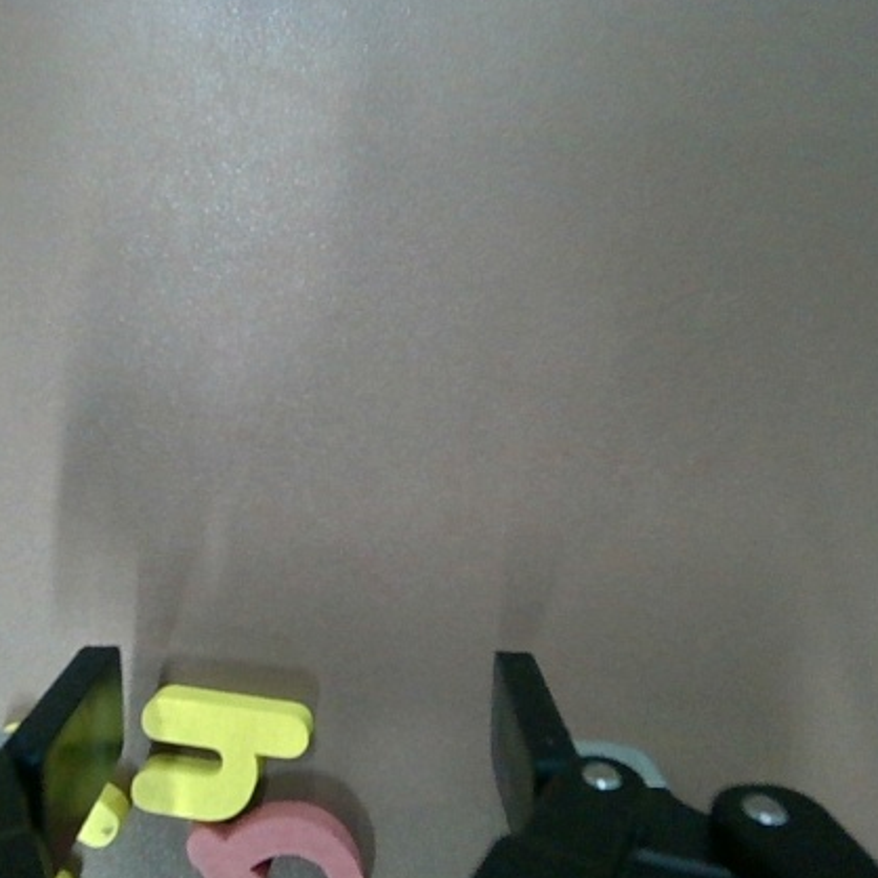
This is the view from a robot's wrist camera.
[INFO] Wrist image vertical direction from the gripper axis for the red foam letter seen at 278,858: Down.
